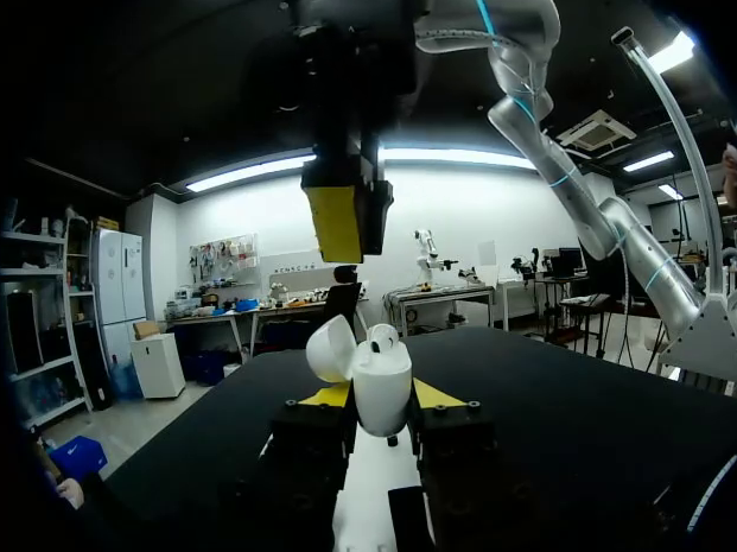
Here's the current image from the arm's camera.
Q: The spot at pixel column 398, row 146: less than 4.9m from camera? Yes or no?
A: yes
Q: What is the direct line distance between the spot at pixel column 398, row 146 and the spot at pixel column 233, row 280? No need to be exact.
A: 2.7m
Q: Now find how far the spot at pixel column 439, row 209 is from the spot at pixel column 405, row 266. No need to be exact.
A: 0.9m
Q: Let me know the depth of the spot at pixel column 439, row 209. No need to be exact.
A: 3.2m
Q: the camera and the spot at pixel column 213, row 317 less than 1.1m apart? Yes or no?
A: no
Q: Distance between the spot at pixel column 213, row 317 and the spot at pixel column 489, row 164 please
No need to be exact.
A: 4.4m
